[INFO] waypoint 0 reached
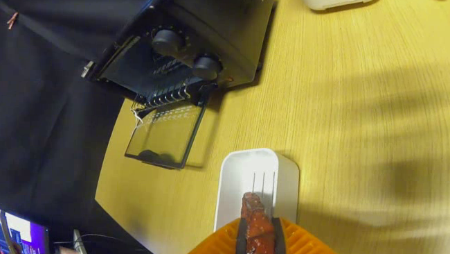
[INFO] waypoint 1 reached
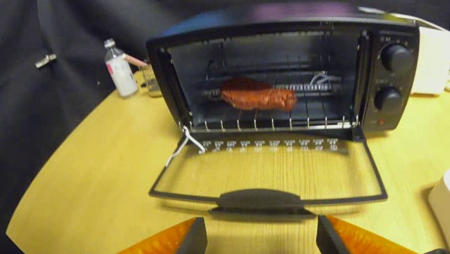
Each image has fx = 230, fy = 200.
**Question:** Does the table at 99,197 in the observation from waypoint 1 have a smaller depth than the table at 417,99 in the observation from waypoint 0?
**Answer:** No.

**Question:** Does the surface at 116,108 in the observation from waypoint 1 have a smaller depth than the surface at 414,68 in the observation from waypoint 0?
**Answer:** No.

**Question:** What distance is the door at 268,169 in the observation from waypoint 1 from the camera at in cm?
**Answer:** 27.6

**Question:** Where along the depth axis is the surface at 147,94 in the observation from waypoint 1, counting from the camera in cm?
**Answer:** 58.0

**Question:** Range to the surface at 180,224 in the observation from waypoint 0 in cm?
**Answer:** 34.1

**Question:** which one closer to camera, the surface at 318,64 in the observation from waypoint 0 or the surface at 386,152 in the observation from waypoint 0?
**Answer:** surface at 386,152 in the observation from waypoint 0

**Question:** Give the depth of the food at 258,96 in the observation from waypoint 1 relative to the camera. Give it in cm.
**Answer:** 29.3

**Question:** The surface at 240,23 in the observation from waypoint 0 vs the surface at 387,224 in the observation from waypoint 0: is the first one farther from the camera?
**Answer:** Yes.

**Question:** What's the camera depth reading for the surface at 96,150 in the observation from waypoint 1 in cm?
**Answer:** 41.4

